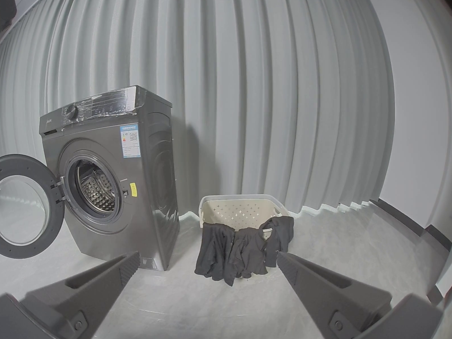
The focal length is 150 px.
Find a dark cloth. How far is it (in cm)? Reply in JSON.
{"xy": [218, 236], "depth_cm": 51.2}
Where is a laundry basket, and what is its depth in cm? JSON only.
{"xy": [239, 212], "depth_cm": 78.4}
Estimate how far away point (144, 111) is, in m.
0.456
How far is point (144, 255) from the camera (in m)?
0.635
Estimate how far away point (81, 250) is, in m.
0.701
